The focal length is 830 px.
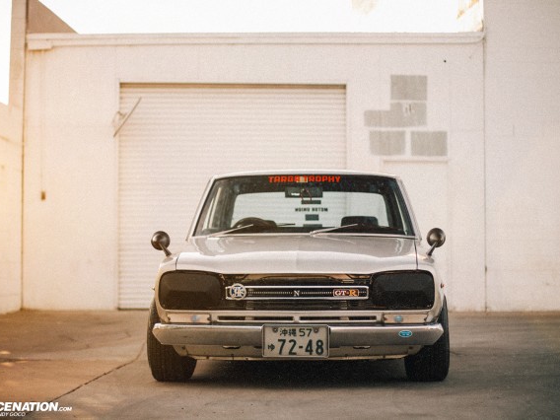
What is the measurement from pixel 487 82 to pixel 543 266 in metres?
3.05

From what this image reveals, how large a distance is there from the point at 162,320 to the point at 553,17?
10183mm

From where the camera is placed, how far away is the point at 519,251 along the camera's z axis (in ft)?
43.1

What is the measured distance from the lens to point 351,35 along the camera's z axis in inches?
527

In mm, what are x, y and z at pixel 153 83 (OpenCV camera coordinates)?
(-2036, -2036, 13387)

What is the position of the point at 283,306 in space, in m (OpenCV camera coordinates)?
(0.02, 0.61, 5.25)

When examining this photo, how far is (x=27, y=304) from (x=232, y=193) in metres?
7.42

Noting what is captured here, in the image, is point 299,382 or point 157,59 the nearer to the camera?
point 299,382

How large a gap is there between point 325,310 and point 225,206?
180cm

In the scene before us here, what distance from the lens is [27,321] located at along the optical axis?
11.2 meters

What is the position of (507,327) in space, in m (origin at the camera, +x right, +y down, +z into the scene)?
(2.82, 1.46, 10.35)

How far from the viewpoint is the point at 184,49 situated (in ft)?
43.8

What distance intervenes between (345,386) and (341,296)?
0.77 metres

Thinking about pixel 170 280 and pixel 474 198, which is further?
pixel 474 198

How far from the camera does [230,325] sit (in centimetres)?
524

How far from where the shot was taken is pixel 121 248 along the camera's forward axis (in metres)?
13.3

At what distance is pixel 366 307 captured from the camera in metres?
5.27

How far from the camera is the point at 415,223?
6413mm

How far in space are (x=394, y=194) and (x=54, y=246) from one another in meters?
7.97

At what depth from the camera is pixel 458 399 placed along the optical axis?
16.6 ft
